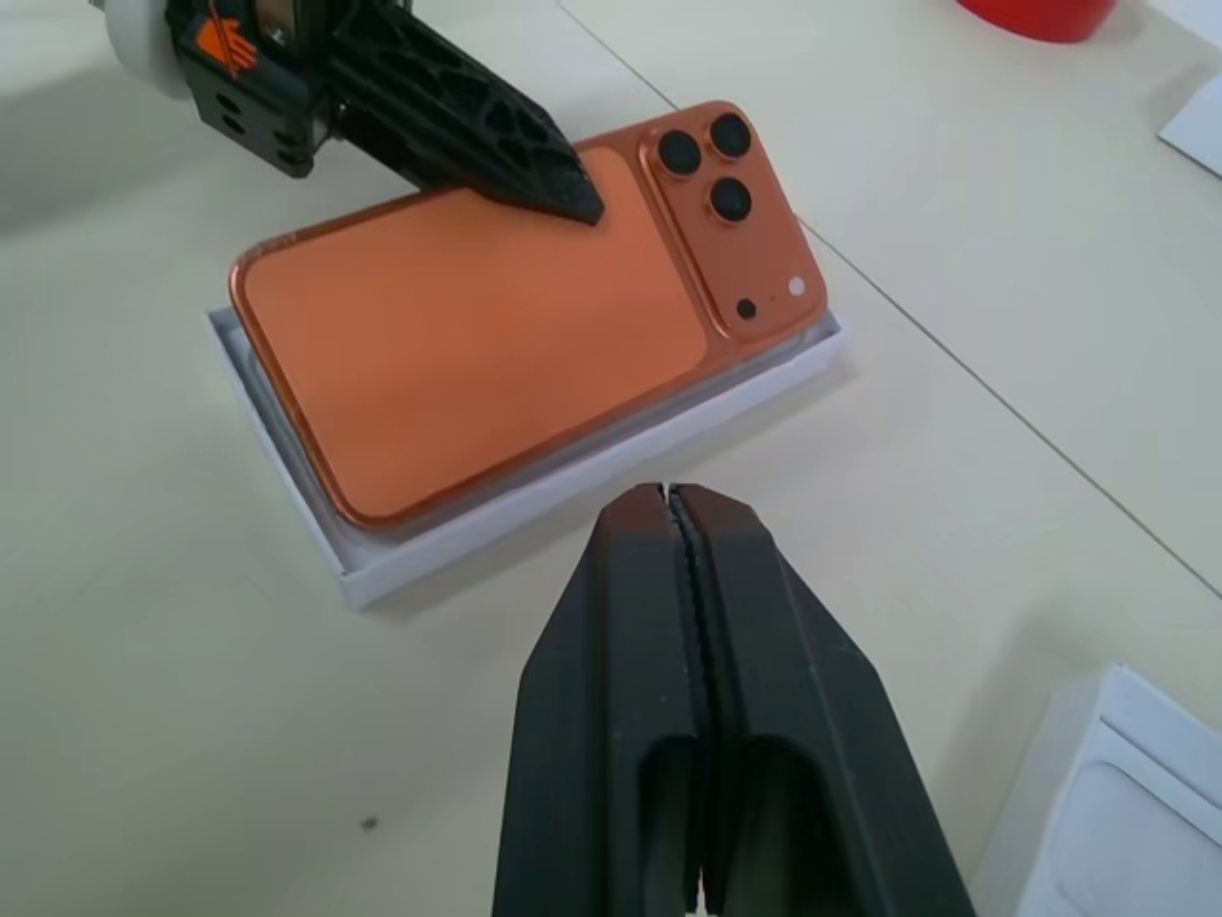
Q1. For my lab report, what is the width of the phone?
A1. About 6.6 cm

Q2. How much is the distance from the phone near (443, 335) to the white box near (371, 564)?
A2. About 5.9 cm

